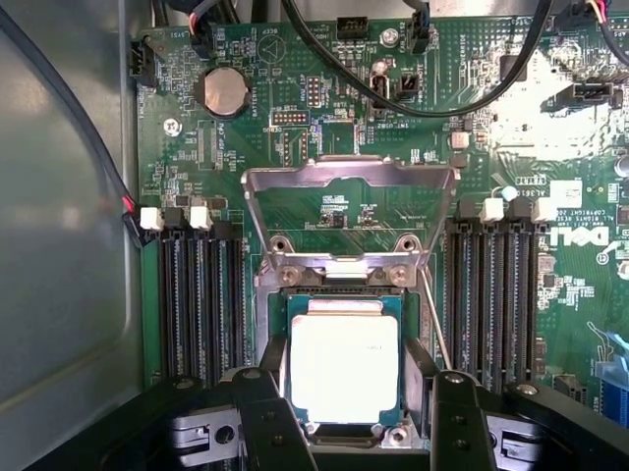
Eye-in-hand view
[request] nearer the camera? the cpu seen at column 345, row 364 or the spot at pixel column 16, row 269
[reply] In the comparison between the cpu seen at column 345, row 364 and the spot at pixel column 16, row 269, the closer to the camera is the spot at pixel column 16, row 269.
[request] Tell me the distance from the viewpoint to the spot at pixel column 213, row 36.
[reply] The distance between the lens and the spot at pixel column 213, row 36 is 6.6 inches.
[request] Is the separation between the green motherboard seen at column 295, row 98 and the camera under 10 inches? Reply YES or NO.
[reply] YES
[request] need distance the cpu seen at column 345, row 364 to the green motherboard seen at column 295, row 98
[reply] Taking depth into account, the cpu seen at column 345, row 364 and the green motherboard seen at column 295, row 98 are 4.4 inches apart.
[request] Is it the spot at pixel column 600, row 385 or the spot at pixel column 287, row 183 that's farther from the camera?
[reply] As for the spot at pixel column 600, row 385 and the spot at pixel column 287, row 183, the farther away is the spot at pixel column 600, row 385.
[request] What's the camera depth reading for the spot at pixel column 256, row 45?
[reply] The spot at pixel column 256, row 45 is at a depth of 6.6 inches.
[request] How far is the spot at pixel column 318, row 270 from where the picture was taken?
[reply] Along the camera's viewing axis, the spot at pixel column 318, row 270 is 6.5 inches out.
